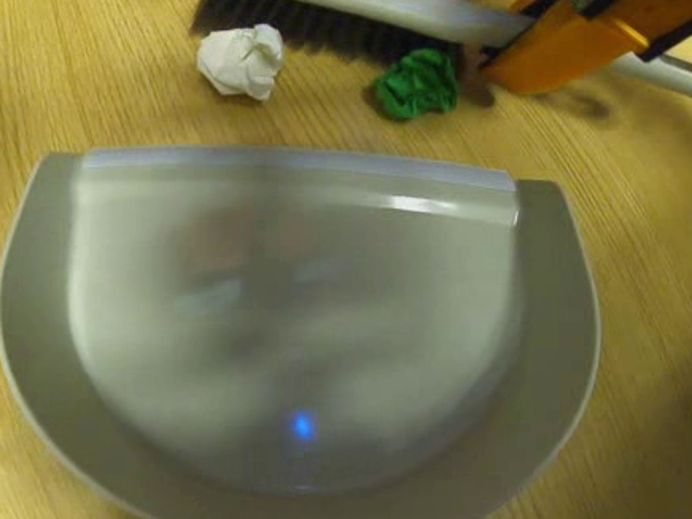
### From where this photo was taken, how far away is pixel (212, 437) (centimetres)?
14.6 centimetres

### Give me the depth of pixel (299, 64). In centimetres, please.
22.2 centimetres

### How much distance separates the camera from the can at (510, 361) (centimetres)?
I can't find the can in this picture.

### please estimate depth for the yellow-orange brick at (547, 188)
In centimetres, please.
There isn't a yellow-orange brick in this view.

### Where in the image do you see the dustpan, and how far from the camera (in centimetres)?
(296, 320), 16.4 centimetres

